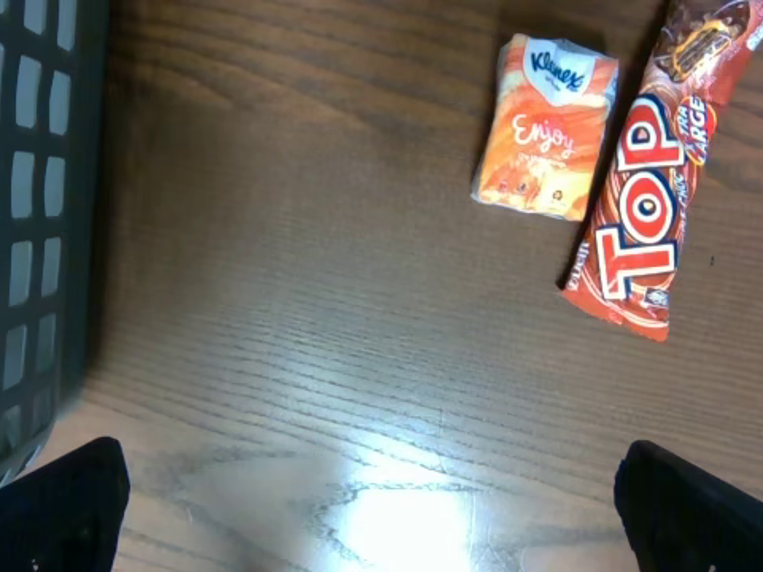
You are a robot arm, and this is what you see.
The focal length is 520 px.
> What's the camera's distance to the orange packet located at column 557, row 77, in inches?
~9 inches.
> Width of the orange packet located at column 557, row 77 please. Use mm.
~49 millimetres.
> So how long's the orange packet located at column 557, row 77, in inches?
~3 inches.
